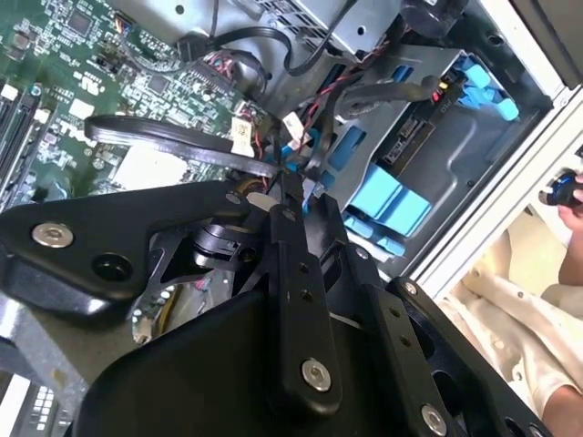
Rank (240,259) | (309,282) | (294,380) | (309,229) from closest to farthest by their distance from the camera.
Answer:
(294,380) < (309,282) < (240,259) < (309,229)

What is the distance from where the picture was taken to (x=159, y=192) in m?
0.095

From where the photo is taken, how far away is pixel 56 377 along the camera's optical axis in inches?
2.43

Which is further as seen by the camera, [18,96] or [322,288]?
[18,96]

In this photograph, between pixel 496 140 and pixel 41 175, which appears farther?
pixel 41 175

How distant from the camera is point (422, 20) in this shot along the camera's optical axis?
19.5 centimetres

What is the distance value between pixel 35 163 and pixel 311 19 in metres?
0.223

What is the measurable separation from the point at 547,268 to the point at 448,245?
773 mm

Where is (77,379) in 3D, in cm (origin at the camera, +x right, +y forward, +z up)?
(-3.5, 5.9, -2.7)

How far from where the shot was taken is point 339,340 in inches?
3.26

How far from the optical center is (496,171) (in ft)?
0.706

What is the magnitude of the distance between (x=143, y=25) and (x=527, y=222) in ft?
3.079

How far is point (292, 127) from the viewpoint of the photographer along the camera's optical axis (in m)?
0.266

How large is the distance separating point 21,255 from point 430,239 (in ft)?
0.721

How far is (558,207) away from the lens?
0.644 m

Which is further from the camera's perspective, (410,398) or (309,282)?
(309,282)

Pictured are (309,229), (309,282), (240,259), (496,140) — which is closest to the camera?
(309,282)

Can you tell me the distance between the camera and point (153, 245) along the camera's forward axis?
0.284 feet

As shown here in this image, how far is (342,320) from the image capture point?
90 millimetres

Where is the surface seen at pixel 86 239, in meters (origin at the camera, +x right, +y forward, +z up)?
(-0.040, 0.070, -0.004)

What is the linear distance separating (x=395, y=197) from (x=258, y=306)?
16.0 centimetres

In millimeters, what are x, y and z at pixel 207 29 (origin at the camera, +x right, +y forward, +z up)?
(-63, 272, 143)

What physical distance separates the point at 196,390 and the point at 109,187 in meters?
0.272
